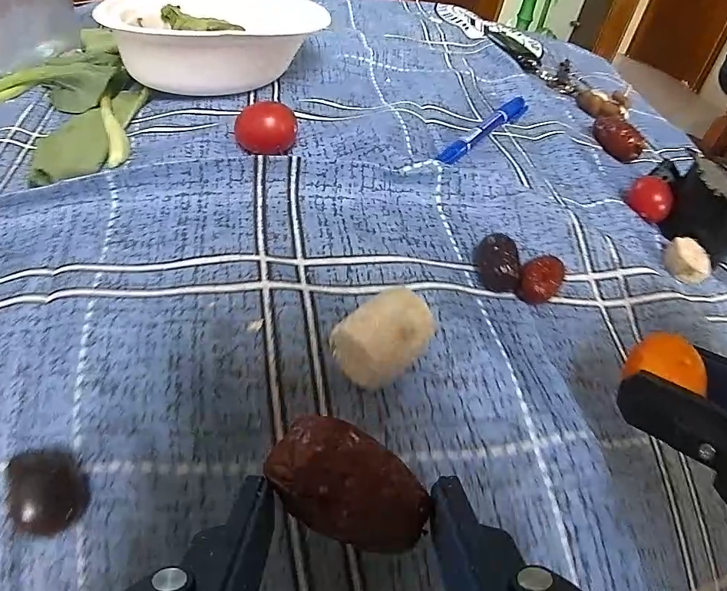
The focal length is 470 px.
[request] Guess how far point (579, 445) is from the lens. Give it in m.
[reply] Roughly 0.159m
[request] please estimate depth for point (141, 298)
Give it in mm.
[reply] Roughly 169mm
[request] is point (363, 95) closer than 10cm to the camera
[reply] No
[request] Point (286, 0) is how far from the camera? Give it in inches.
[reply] Roughly 11.7in
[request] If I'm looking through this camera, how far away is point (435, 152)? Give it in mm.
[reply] Roughly 260mm
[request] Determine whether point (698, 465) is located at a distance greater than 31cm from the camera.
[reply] No
